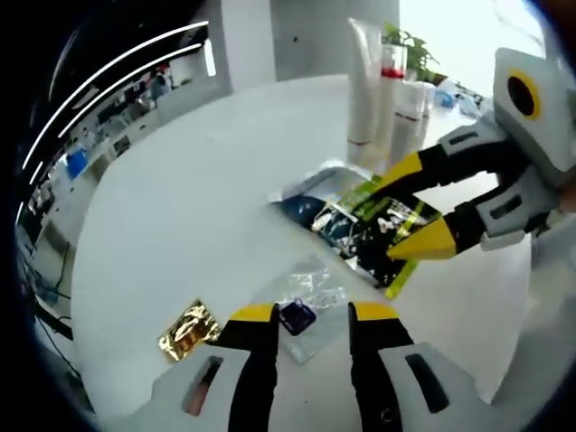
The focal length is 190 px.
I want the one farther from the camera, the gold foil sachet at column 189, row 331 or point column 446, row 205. point column 446, row 205
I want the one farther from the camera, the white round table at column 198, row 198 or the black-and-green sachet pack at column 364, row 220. the white round table
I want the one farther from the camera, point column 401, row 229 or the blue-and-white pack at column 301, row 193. the blue-and-white pack at column 301, row 193
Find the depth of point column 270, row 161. around 26.9 cm
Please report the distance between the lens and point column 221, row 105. around 66.0 cm
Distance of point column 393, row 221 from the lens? around 16.3 cm
